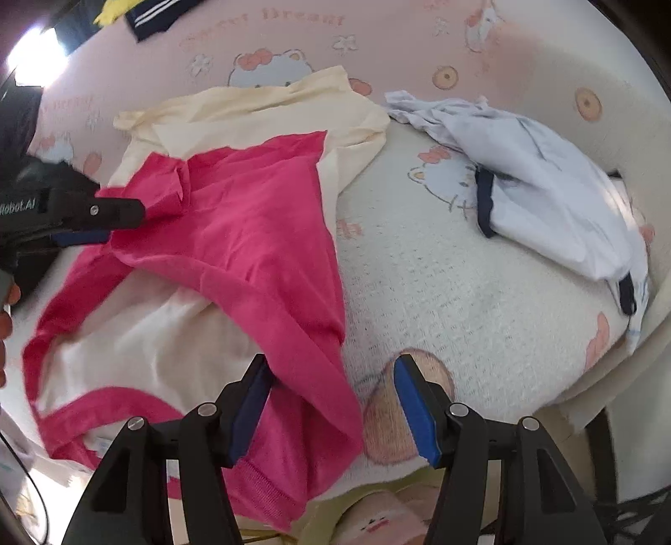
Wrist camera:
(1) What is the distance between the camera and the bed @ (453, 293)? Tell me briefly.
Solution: 15.6 cm.
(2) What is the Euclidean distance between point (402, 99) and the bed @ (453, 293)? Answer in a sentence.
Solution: They're about 36.6 cm apart.
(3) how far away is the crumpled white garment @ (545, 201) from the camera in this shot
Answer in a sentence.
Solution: The crumpled white garment @ (545, 201) sits about 16.3 cm away.
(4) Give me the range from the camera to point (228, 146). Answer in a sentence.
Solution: It's 28.9 cm away.
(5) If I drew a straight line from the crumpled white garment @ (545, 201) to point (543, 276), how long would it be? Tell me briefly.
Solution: Looks like 7.0 cm.
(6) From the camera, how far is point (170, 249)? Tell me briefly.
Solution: Somewhere near 15.5 cm.
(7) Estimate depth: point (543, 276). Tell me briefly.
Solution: Roughly 15.9 cm.
